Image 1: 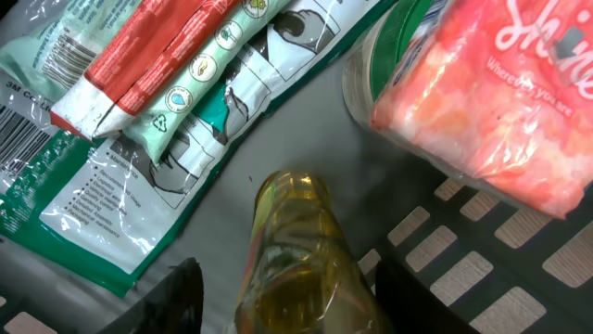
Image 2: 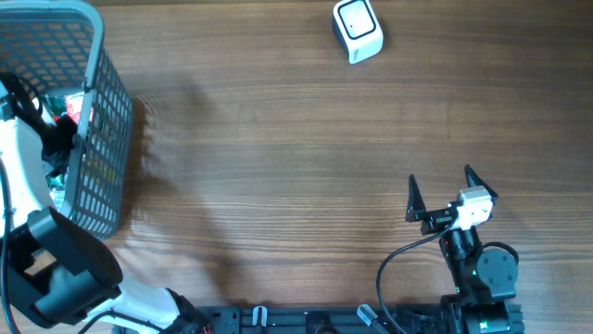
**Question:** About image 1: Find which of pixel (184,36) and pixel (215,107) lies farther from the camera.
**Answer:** Pixel (215,107).

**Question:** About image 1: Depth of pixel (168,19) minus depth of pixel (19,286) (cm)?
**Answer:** -6.1 cm.

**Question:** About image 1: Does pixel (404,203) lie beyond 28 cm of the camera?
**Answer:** No.

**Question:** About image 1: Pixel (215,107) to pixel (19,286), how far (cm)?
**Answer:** 17.0 cm.

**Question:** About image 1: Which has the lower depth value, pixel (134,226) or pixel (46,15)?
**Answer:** Pixel (46,15).

